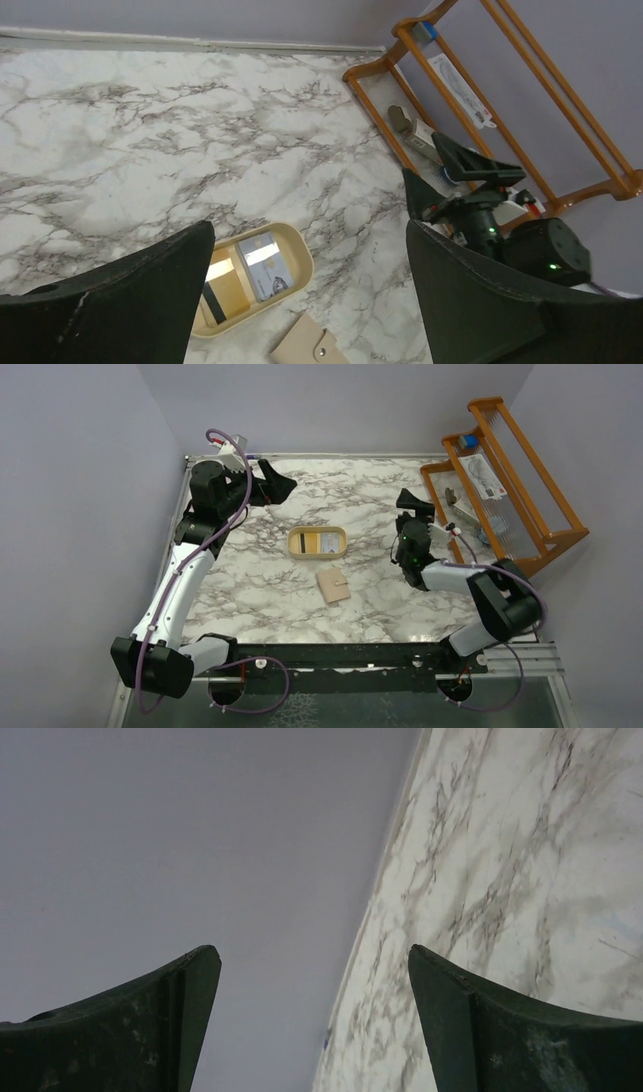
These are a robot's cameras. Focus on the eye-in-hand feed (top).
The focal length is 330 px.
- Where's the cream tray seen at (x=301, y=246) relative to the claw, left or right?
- Confirmed: left.
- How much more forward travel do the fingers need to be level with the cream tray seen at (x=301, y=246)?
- That'd be 16.2 cm.
